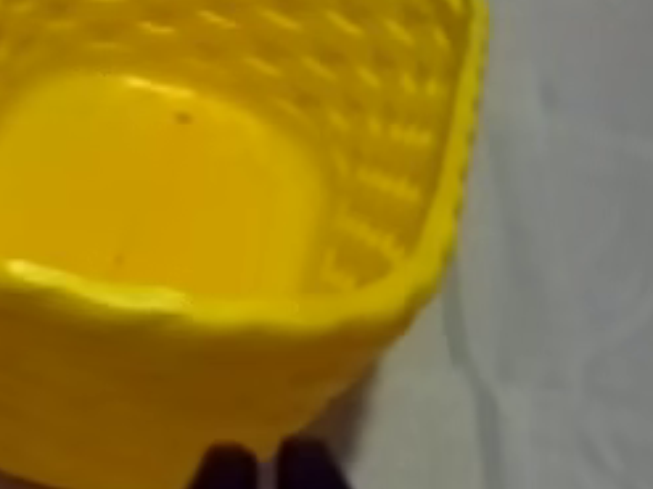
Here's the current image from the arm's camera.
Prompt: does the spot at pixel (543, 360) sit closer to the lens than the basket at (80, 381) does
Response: nope

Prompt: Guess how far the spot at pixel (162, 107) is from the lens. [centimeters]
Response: 40.1 centimeters

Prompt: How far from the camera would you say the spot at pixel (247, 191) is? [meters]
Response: 0.382 meters

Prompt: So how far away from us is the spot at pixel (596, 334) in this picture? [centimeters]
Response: 38.4 centimeters

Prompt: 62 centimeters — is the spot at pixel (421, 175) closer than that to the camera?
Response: yep

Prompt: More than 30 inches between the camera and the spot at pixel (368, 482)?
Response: nope

